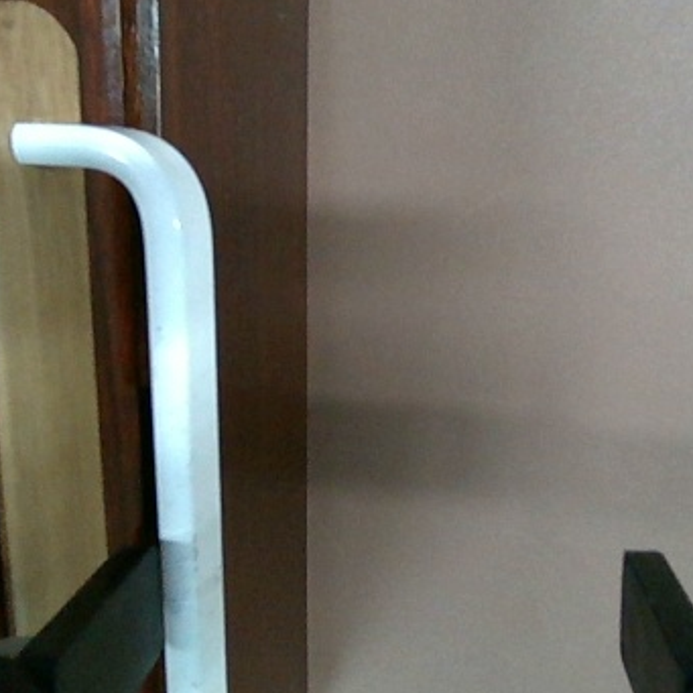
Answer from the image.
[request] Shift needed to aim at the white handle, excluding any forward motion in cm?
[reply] left 3.8, then up 8.4
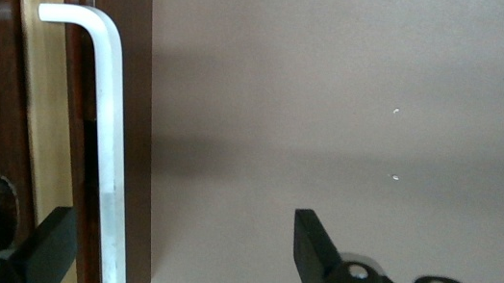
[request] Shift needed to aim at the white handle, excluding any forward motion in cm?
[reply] left 3.7, then up 9.0
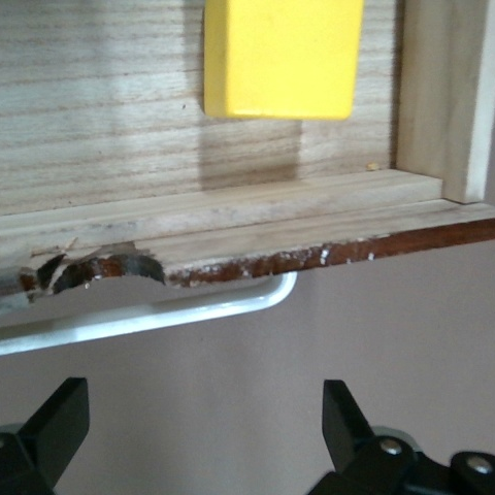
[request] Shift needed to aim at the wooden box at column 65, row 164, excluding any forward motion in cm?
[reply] left 6.3, then up 10.0
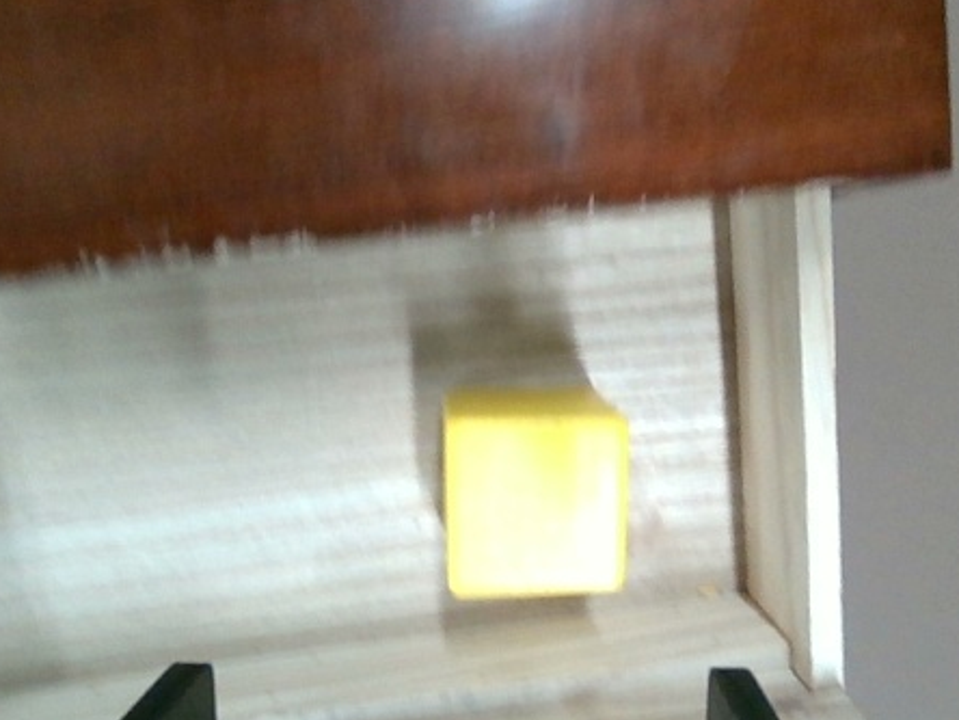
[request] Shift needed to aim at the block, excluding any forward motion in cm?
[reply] right 1.6, then up 4.1
